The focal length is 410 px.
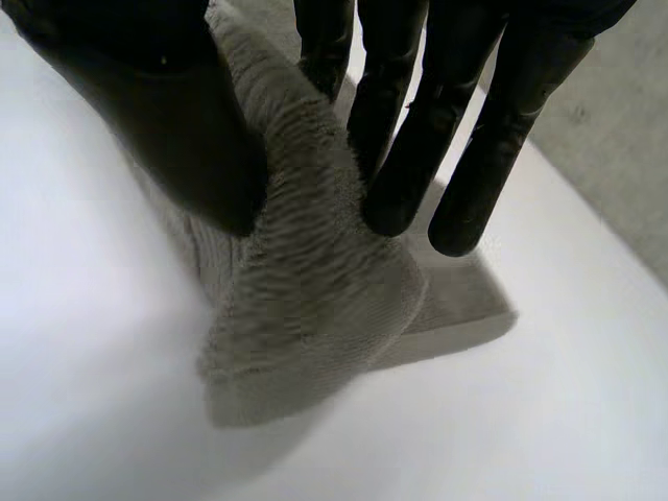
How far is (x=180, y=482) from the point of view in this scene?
0.17 metres

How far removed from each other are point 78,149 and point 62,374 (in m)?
0.13

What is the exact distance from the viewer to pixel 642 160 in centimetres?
54.1

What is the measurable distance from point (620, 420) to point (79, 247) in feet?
1.37

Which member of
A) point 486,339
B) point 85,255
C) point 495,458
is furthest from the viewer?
point 486,339

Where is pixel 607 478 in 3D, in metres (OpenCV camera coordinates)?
(0.200, 0.167, 0.294)

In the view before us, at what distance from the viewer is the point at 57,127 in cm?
23.6

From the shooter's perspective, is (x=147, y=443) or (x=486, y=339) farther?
(x=486, y=339)

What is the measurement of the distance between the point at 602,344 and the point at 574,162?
0.31m

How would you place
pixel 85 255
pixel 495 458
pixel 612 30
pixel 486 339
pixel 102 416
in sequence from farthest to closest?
pixel 612 30 > pixel 486 339 > pixel 495 458 > pixel 85 255 > pixel 102 416

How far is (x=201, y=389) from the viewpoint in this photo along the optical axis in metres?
0.19

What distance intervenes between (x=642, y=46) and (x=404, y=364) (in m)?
0.54

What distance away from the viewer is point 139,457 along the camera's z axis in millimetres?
168

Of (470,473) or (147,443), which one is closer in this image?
(147,443)

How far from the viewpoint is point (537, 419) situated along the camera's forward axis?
0.29 metres

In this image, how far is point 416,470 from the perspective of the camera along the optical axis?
225 mm

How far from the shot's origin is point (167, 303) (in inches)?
8.23

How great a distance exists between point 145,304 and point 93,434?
0.201 feet

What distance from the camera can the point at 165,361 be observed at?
0.634ft

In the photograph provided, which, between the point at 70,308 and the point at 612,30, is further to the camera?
the point at 612,30

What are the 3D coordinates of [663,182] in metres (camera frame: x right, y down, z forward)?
(0.435, -0.085, 0.532)

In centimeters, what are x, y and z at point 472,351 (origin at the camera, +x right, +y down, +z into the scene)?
(10.4, 7.6, 30.0)

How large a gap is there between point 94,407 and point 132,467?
0.096ft
